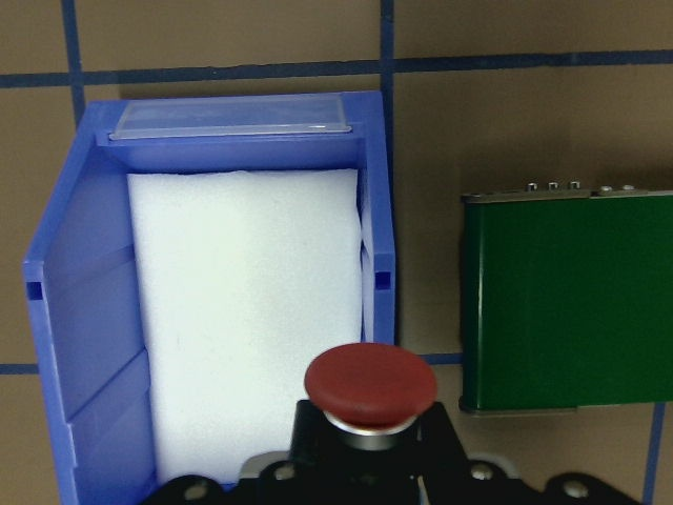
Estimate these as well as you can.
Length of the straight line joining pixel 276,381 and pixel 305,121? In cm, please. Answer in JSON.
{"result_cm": 20.4}
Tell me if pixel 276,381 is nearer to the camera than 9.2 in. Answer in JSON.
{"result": false}
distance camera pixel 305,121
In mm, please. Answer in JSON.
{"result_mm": 320}
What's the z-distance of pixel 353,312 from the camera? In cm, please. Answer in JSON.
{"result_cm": 37.9}
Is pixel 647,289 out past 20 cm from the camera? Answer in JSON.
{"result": true}
